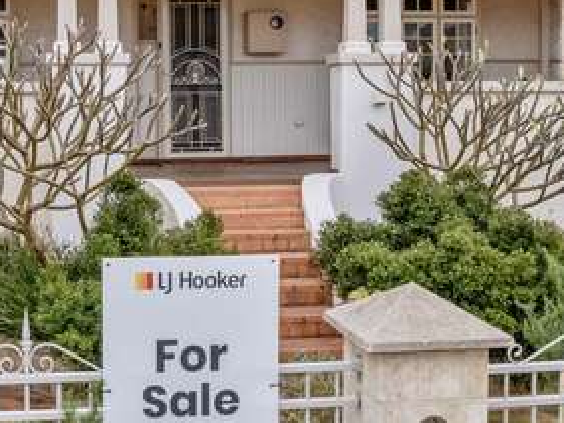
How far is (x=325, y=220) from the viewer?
966 cm

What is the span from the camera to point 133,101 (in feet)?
31.1

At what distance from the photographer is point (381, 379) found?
3.79m

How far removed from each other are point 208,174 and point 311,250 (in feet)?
8.68

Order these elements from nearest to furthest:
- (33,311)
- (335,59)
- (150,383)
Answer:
(150,383) < (33,311) < (335,59)

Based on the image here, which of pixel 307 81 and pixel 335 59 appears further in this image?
pixel 307 81

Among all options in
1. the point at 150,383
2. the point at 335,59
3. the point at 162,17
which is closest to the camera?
the point at 150,383

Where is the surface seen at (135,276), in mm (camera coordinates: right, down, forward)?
(-561, 250, 3695)

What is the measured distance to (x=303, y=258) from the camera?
9704 mm

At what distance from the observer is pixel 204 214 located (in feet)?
29.2

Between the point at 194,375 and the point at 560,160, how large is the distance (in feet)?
27.4

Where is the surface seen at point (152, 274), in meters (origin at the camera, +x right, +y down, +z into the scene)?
(-0.50, 0.24, 3.71)

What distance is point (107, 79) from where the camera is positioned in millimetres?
9755

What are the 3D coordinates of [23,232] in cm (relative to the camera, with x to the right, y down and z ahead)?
(-228, 19, 837)

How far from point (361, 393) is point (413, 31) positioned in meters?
10.4

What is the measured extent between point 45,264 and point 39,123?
1.26 m

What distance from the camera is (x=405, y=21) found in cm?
1361

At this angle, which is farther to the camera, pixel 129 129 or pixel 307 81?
pixel 307 81

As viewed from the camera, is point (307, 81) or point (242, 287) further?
point (307, 81)

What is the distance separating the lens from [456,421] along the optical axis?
3877 millimetres

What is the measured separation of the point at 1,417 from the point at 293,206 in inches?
268

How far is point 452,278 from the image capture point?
8.32 m

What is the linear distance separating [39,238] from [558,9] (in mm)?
8508
